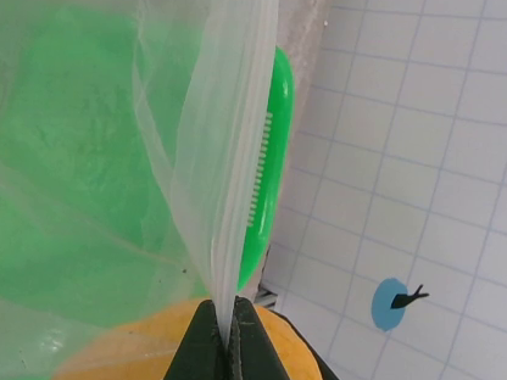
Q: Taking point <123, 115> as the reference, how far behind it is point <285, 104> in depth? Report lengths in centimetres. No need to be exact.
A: My estimate is 14 cm.
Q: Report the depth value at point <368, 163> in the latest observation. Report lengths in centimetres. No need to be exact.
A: Roughly 77 cm.
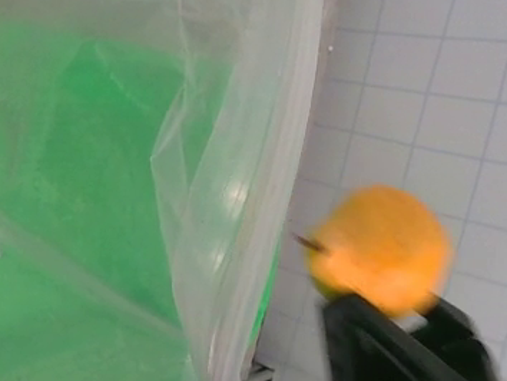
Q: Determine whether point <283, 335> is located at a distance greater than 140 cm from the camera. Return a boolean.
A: false
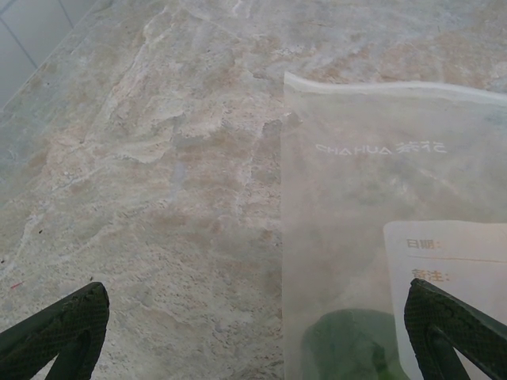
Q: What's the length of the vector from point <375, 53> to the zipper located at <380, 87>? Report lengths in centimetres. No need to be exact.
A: Approximately 5 cm.
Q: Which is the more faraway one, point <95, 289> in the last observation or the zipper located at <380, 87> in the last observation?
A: The zipper located at <380, 87> in the last observation.
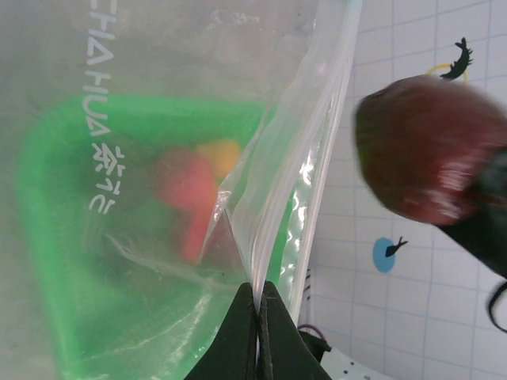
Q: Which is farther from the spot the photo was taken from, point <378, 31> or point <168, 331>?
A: Point <378, 31>.
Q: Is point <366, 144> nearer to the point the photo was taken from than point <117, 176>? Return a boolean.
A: true
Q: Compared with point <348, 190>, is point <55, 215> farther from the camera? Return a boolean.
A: false
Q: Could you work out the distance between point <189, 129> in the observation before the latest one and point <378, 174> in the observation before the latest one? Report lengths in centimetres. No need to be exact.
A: 15 cm or so.
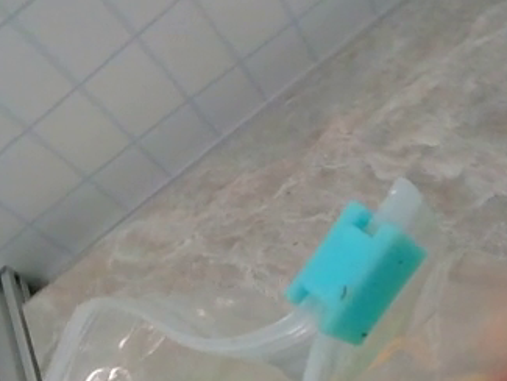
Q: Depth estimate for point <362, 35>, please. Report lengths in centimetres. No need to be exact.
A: I'd say 62 cm.
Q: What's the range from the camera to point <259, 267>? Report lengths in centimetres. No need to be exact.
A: Approximately 53 cm.
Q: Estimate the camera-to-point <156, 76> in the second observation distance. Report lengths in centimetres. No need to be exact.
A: The camera is 41 cm from point <156, 76> in the second observation.
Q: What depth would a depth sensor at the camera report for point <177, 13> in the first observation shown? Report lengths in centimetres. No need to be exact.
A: I'd estimate 38 cm.
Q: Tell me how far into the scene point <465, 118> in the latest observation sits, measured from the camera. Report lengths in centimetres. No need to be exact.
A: Somewhere near 51 cm.
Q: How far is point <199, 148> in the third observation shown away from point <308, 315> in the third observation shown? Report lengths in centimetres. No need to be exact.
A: ~14 cm
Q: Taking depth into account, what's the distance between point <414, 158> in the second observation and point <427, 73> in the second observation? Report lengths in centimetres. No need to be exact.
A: Just about 11 cm.
